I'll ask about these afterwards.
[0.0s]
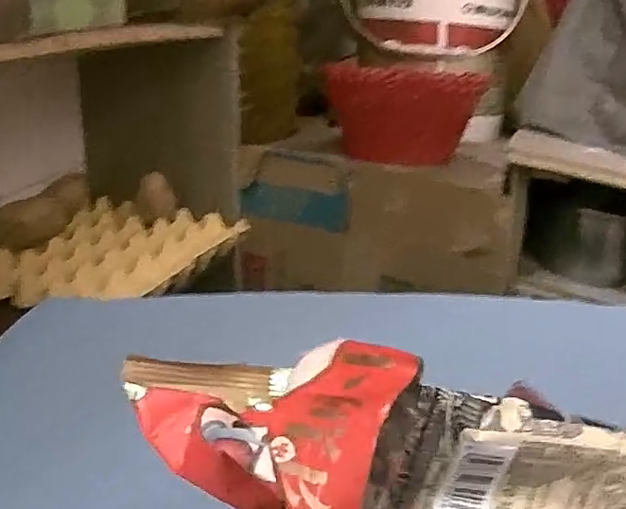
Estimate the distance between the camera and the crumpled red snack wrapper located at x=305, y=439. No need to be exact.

10 centimeters

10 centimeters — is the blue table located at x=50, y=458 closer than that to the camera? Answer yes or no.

no

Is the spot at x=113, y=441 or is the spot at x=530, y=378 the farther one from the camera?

the spot at x=530, y=378

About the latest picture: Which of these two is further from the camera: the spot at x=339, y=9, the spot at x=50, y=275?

the spot at x=339, y=9

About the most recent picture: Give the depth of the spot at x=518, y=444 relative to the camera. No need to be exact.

13 centimeters

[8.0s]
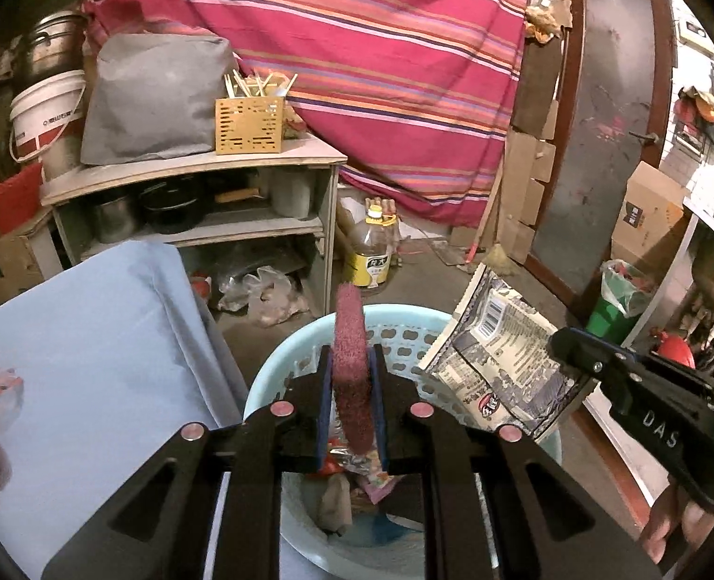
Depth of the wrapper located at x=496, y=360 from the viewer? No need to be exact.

17 centimeters

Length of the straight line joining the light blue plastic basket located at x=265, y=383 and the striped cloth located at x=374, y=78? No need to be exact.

99 centimeters

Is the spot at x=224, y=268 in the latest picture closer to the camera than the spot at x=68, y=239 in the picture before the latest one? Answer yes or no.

no

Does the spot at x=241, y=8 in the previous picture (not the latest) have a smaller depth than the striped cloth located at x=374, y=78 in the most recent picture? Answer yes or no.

yes

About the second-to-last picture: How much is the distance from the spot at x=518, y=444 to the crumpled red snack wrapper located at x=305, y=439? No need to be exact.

6 centimeters

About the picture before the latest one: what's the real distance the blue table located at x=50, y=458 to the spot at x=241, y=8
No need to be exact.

57 centimeters

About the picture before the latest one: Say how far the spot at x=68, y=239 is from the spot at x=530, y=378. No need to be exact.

58 centimeters

